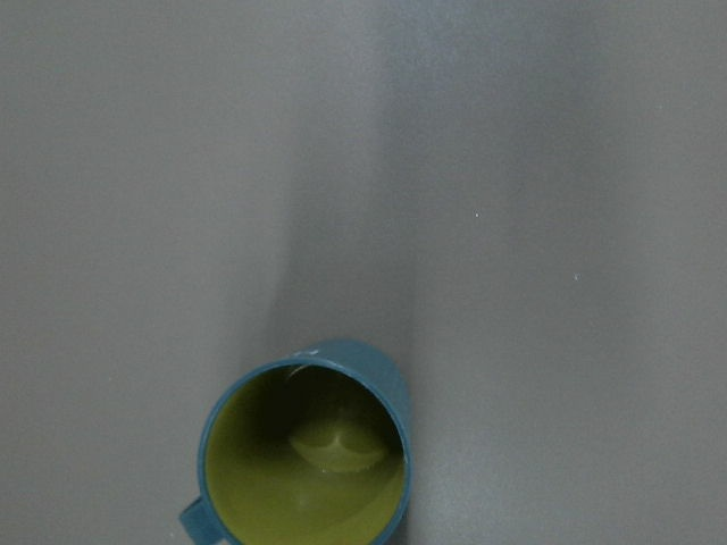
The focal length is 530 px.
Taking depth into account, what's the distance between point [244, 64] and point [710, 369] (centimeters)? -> Just about 30.6cm.
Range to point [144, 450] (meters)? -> Point [144, 450] sits about 0.309m away.
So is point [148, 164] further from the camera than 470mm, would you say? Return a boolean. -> False
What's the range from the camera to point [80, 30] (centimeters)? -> Roughly 31.9cm from the viewpoint.
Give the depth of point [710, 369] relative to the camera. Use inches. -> About 10.8in from the camera.
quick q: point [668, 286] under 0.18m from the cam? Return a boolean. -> False
